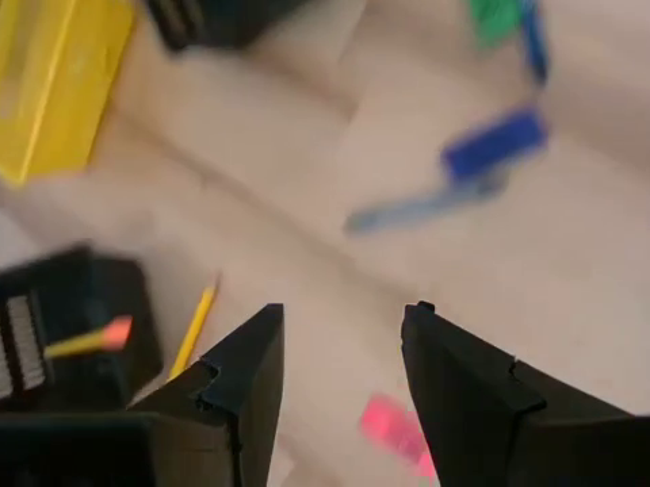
Say how the jaws should travel, in their own frame, to arrive at the yellow bin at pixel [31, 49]. (Unit: centimetres)
22.9 cm left, 8.1 cm up, 28.3 cm forward.
